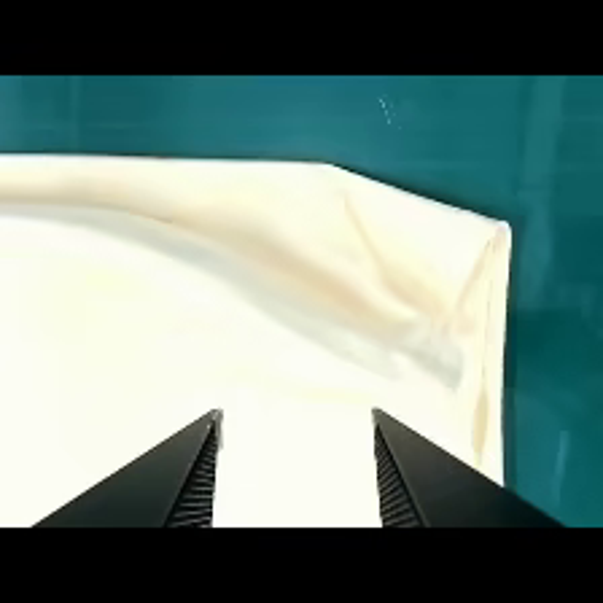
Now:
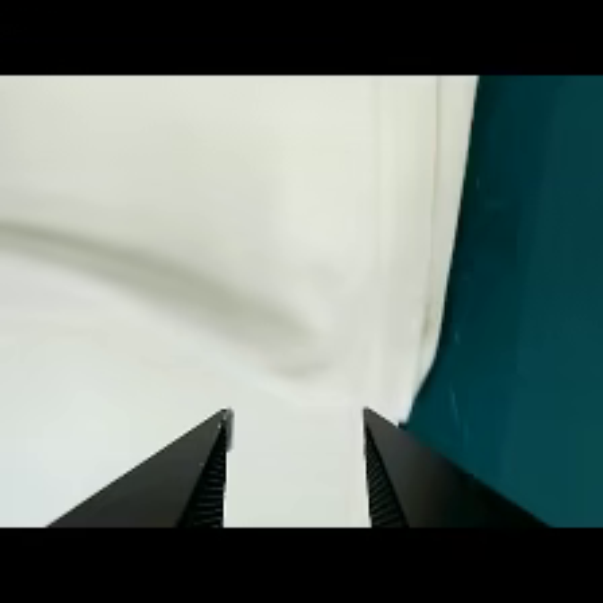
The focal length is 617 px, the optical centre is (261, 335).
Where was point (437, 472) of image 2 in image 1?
on the gripper
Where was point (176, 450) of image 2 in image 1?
on the gripper
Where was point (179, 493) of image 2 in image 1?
on the gripper
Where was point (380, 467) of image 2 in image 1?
on the gripper
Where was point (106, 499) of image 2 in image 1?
on the gripper
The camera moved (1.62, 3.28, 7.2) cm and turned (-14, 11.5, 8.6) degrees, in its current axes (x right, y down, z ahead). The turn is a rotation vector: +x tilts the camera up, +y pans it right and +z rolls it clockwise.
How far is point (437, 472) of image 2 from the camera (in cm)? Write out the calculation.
In image 1: it moves with the camera, so can't triangulate
Depth by eye: about 12.6 cm
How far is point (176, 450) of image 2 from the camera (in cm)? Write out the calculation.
In image 1: it moves with the camera, so can't triangulate
Depth by eye: about 13.9 cm
